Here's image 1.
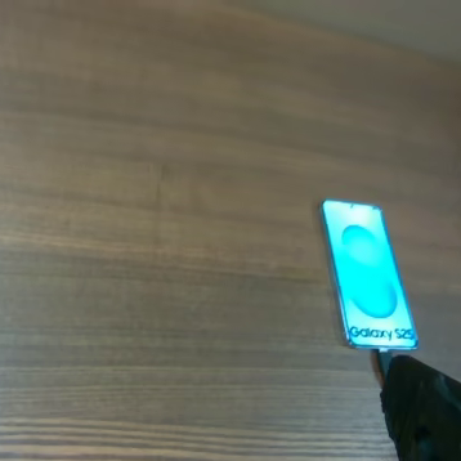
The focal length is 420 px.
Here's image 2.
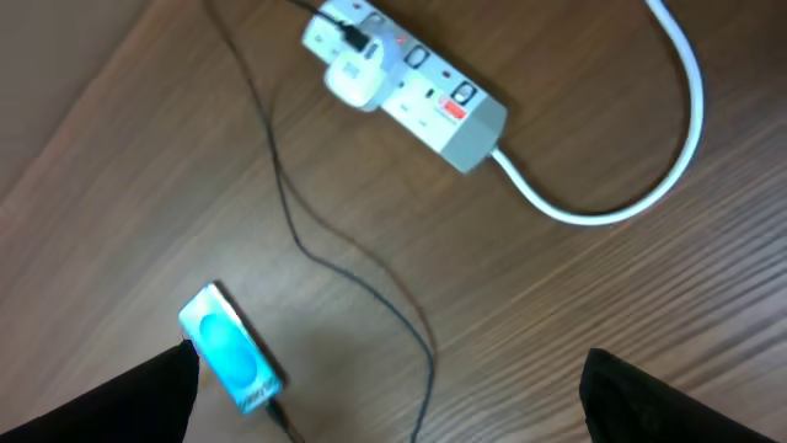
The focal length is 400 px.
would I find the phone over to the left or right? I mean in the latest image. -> left
